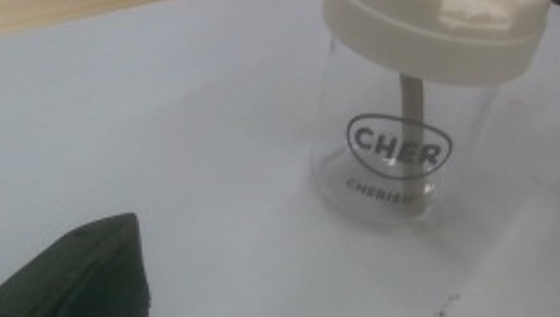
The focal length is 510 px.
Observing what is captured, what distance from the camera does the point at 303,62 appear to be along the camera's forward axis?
35.5 centimetres

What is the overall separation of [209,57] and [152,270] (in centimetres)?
17.6

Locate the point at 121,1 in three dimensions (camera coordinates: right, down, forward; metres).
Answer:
(-0.128, -0.127, 0.439)

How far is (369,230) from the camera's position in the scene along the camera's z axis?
0.238 m

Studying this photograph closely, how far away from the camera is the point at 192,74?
1.066 feet

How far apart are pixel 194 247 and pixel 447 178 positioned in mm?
113

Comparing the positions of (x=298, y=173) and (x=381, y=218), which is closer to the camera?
(x=381, y=218)

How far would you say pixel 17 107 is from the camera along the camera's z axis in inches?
10.98

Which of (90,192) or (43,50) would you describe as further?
(43,50)

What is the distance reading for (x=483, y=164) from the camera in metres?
0.290

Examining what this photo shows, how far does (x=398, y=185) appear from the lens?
21.5 centimetres

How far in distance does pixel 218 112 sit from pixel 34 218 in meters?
0.115

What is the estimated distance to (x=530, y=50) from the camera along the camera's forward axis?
180 millimetres

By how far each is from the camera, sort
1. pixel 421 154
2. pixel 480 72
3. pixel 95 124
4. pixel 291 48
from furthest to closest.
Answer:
pixel 291 48 → pixel 95 124 → pixel 421 154 → pixel 480 72

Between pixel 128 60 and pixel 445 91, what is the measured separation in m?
0.213

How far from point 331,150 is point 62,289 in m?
0.166

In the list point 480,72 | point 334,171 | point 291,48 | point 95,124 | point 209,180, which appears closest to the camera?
point 480,72

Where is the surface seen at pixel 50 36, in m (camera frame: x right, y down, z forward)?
(-0.142, -0.075, 0.337)

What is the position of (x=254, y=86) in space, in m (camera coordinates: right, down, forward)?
(-0.015, -0.044, 0.325)

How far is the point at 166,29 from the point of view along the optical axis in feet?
1.199

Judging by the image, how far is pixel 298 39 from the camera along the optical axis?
38.1 cm

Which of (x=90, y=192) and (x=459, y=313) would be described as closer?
(x=459, y=313)

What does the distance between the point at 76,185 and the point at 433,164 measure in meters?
0.159
